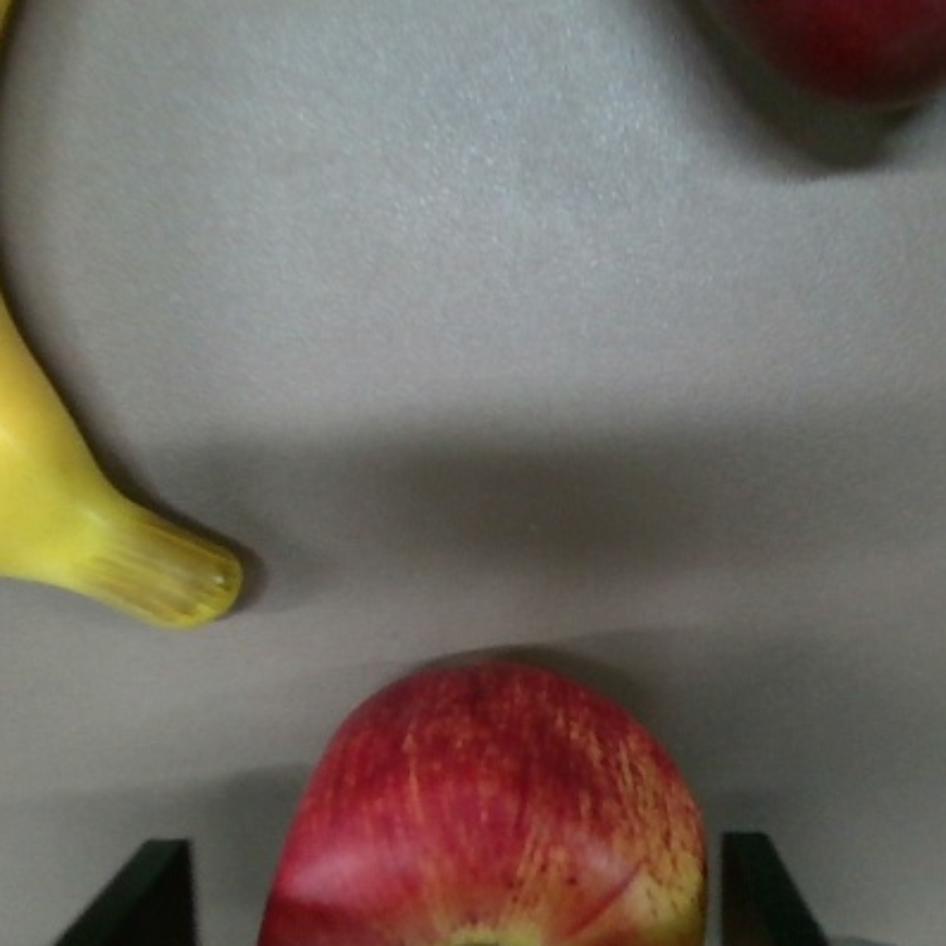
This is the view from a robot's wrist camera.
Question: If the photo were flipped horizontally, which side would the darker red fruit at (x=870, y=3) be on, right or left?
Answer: left

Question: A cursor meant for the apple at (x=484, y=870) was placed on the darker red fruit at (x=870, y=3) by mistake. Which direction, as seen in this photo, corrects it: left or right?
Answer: left

